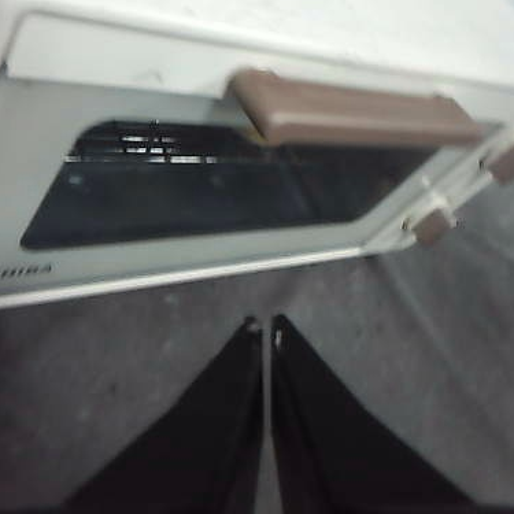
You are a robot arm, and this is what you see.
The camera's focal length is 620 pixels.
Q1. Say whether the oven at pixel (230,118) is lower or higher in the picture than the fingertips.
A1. Higher.

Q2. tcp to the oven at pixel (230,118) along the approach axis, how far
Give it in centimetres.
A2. 11.3 centimetres.

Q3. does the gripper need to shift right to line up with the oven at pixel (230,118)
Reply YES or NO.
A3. NO.

